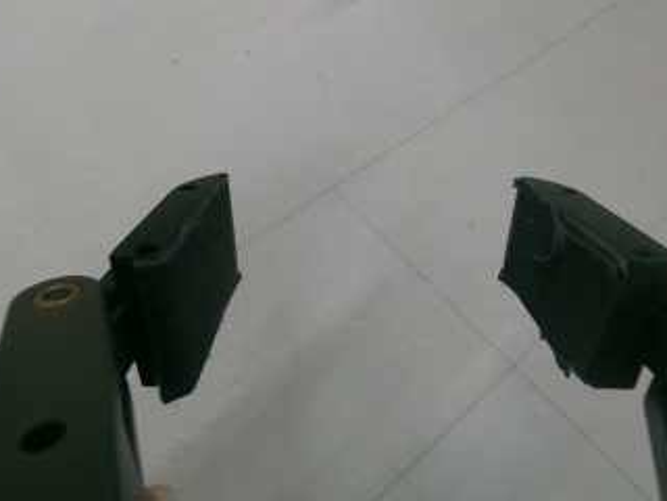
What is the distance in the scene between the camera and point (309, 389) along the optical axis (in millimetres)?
140

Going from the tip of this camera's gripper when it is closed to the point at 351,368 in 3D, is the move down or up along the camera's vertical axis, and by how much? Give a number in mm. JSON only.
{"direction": "down", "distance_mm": 42}

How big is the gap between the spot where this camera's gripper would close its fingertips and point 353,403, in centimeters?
5.9

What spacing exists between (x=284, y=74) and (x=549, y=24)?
14.0cm

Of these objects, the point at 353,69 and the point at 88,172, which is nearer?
the point at 88,172

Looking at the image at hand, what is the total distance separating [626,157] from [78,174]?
226mm

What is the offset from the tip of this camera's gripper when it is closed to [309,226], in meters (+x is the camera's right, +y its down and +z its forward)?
(-0.016, -0.004, 0.064)

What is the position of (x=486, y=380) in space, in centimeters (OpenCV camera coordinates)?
(4.8, 4.1, 14.0)

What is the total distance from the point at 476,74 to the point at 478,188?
0.07 meters

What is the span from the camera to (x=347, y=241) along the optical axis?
6.60 inches

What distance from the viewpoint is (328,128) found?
197mm

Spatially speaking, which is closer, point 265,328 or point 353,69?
point 265,328

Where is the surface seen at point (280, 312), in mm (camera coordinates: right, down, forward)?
(-18, 21, 154)

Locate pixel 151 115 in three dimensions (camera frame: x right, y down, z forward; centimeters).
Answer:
(-8.1, -6.0, 20.2)

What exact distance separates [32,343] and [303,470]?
87 mm

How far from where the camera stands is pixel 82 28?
0.768ft

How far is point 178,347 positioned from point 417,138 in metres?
0.14

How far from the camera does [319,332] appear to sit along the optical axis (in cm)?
15.0

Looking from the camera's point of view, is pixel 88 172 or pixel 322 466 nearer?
pixel 322 466

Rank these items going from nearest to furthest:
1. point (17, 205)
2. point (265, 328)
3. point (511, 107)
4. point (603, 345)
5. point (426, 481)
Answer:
point (603, 345) → point (426, 481) → point (265, 328) → point (17, 205) → point (511, 107)

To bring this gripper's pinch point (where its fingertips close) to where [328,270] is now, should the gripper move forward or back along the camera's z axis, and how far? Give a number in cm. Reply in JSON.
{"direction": "forward", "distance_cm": 5.4}

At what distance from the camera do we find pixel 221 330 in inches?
5.93

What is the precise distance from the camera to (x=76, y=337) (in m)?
0.07

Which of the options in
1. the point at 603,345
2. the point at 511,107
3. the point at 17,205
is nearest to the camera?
the point at 603,345

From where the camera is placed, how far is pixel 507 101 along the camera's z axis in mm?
203

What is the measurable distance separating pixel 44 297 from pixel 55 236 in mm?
109

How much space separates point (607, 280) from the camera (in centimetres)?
7.8
